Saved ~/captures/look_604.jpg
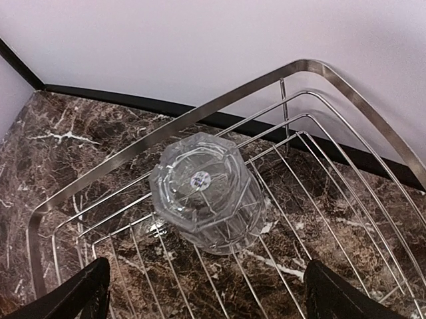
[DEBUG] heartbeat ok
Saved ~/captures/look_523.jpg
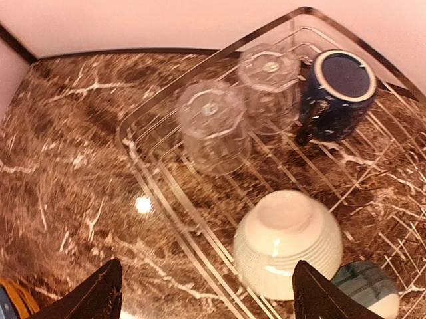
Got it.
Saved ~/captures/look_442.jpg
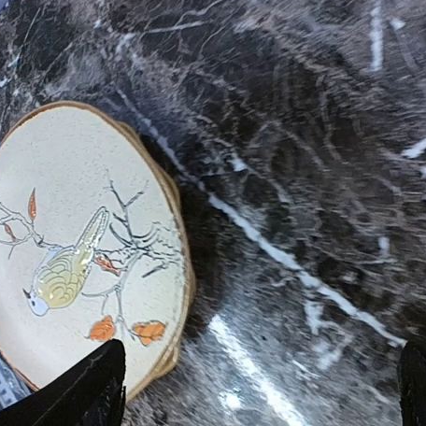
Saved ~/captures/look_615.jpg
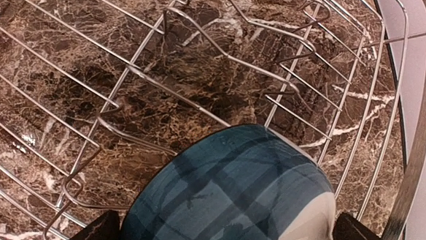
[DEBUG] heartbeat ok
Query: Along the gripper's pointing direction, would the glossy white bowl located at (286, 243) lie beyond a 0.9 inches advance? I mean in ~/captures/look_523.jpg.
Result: yes
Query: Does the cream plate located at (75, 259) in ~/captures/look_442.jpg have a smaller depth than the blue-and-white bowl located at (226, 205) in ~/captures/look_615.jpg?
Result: no
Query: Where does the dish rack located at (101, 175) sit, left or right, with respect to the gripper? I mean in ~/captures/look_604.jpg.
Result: left
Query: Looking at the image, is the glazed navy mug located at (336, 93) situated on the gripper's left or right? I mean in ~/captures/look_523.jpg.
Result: right
